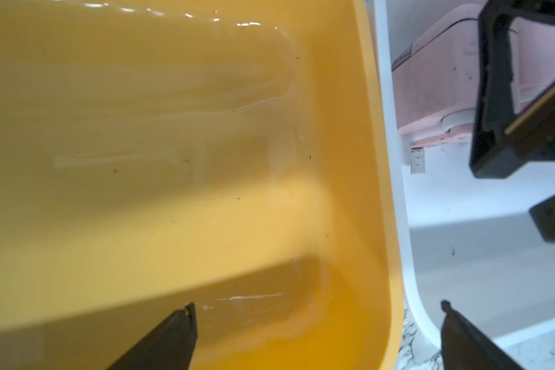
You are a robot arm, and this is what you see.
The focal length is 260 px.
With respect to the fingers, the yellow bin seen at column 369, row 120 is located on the right.
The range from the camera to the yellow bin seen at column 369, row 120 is 13.3 cm.
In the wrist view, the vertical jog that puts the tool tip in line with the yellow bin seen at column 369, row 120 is 5.2 cm up.
